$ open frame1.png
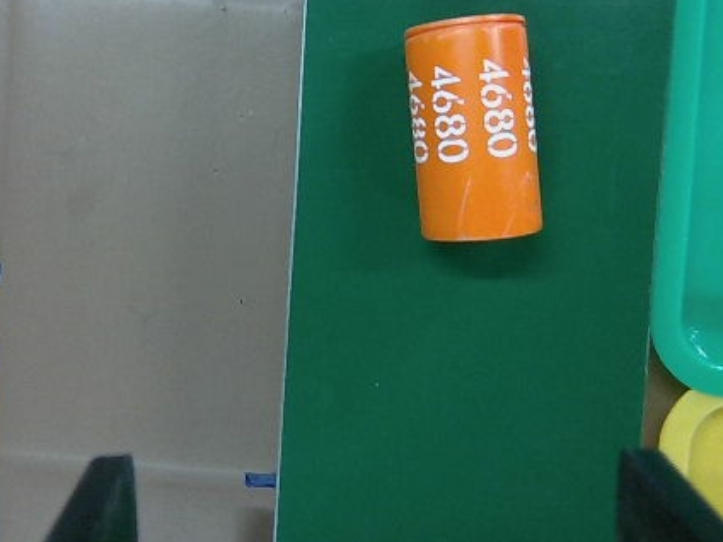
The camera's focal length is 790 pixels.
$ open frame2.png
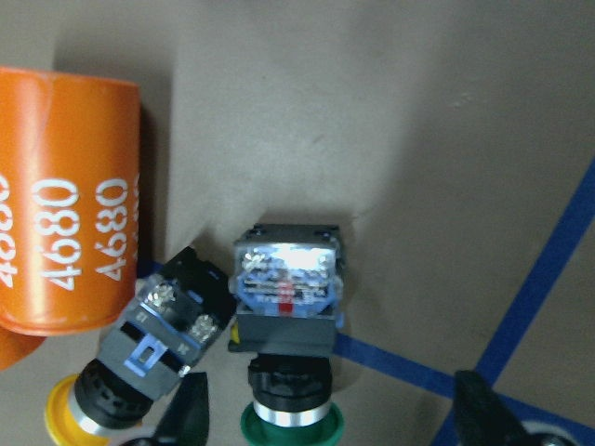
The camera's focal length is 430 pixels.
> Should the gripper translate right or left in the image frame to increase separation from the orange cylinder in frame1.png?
Left
